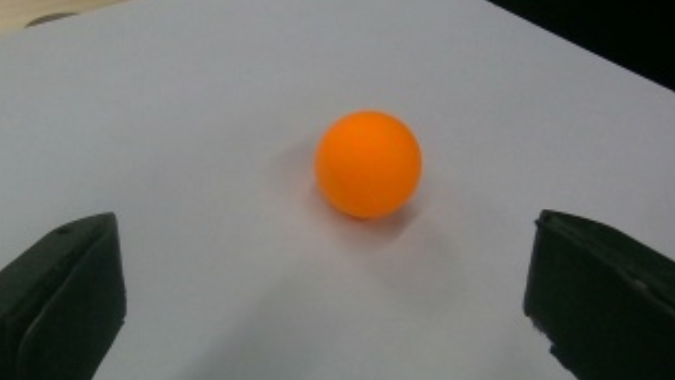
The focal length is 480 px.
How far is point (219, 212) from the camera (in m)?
0.182
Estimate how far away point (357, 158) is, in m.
0.166
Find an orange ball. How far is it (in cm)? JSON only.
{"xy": [368, 153], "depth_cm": 16.5}
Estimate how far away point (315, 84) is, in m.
0.246
